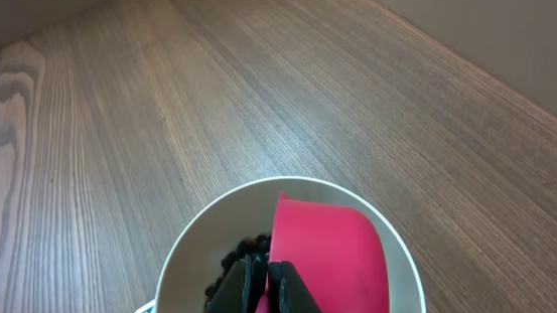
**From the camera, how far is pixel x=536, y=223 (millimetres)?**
Approximately 294mm.

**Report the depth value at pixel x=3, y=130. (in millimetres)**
Maybe 517mm.

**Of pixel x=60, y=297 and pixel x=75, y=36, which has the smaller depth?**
Pixel x=60, y=297, it seems.

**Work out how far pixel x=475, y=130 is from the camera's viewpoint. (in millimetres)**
Roughly 357mm from the viewpoint.

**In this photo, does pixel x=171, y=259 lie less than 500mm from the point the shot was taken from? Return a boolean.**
True

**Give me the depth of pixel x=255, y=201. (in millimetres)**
I'd say 258mm.

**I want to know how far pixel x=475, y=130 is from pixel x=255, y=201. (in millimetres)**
258mm or so.

